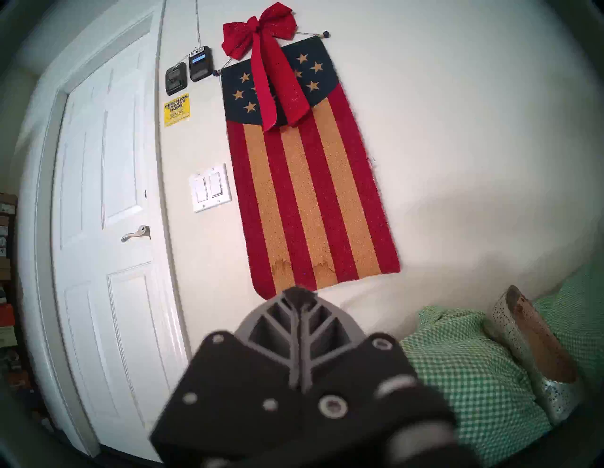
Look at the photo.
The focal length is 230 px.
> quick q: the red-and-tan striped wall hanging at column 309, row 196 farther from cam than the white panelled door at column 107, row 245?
no
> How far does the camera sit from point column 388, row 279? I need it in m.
0.511 m.
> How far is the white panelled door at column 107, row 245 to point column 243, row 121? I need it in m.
Looks like 0.697 m.
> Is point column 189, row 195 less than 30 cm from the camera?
no
